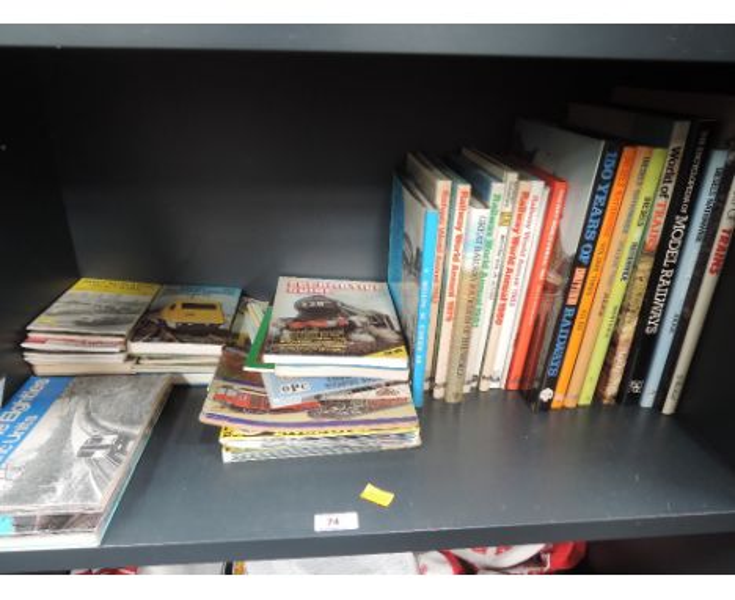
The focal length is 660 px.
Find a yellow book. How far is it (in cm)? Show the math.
Position in the image: (596, 272)
Edge pixels: (555, 407), (630, 146)
Size in the image = √((630 - 555)² + (407 - 146)²) = 272 px
Physical size ≈ 27.2 cm
Depth = focal length · physical size / size in the image = 660 · 27.2 / 272 = 66.0 cm
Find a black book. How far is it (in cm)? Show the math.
Position in the image: (665, 261)
Edge pixels: (627, 402), (705, 120)
Size in the image = √((705 - 627)² + (402 - 120)²) = 293 px
Physical size ≈ 30.5 cm
Depth = focal length · physical size / size in the image = 660 · 30.5 / 293 = 68.7 cm
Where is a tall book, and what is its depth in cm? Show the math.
Position in the image: (574, 230)
Edge pixels: (545, 409), (574, 132)
Size in the image = √((574 - 545)² + (409 - 132)²) = 279 px
Physical size ≈ 28.6 cm
Depth = focal length · physical size / size in the image = 660 · 28.6 / 279 = 67.7 cm
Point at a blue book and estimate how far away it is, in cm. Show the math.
Position in the image: (685, 274)
Edge pixels: (644, 406), (720, 151)
Size in the image = √((720 - 644)² + (406 - 151)²) = 266 px
Physical size ≈ 27.2 cm
Depth = focal length · physical size / size in the image = 660 · 27.2 / 266 = 67.5 cm
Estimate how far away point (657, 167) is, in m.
0.637
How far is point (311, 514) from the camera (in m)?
0.619
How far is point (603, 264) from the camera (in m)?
0.679
